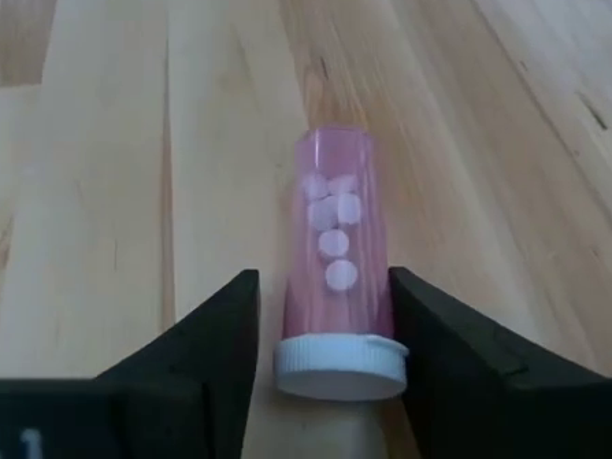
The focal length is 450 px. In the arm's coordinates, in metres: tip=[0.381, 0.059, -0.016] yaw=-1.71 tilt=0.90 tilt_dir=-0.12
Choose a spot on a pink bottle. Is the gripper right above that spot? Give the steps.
Pink bottle: pixel (341, 363)
Going straight down, the gripper lands at: (321, 290)
Error right in the image ≈ 0.003 m
Error up in the image ≈ -0.020 m
Image right, in the arm's axes = (cos(yaw), sin(yaw)) = (cos(-1.71), sin(-1.71)) = (-0.139, -0.990)
Image up, in the arm's axes = (-sin(yaw), cos(yaw)) = (0.990, -0.139)
Move = error right * image right + error up * image up = 0.003 * (-0.139, -0.990) + (-0.020) * (0.990, -0.139) = (-0.020, 0.000) m
Goal = tip + move = (0.381, 0.059) + (-0.020, 0.000) = (0.361, 0.059) m
Length of the move = sqrt((-0.020)^2 + 0.000^2) = 0.02000 m
Lined up (within 0.02 m)? 0.02000 >= 0.02, so no
